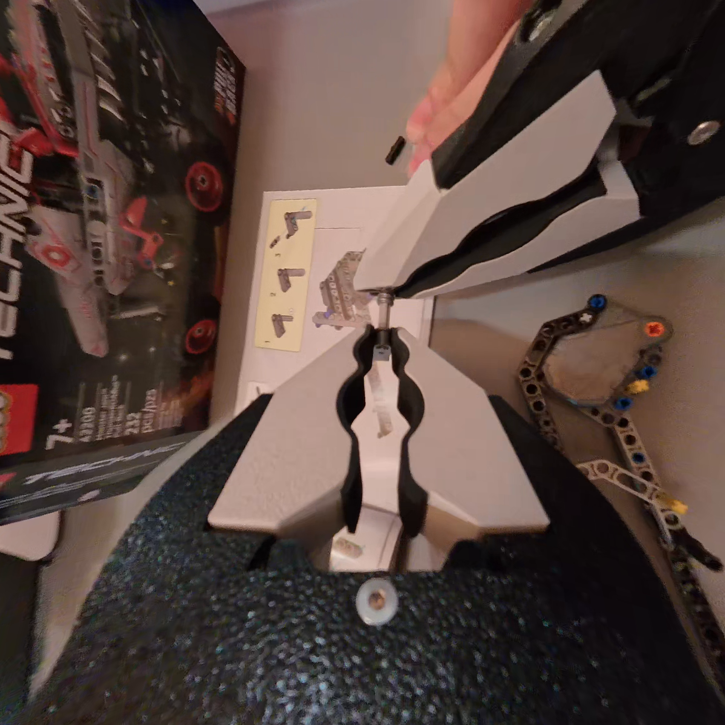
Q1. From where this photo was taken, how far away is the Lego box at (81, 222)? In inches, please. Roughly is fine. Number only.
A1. 7

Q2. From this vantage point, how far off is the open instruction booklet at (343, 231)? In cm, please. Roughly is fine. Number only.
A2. 22

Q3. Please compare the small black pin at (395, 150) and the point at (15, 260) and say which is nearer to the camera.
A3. point at (15, 260)

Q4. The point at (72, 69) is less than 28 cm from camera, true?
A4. yes

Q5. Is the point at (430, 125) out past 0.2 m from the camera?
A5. no

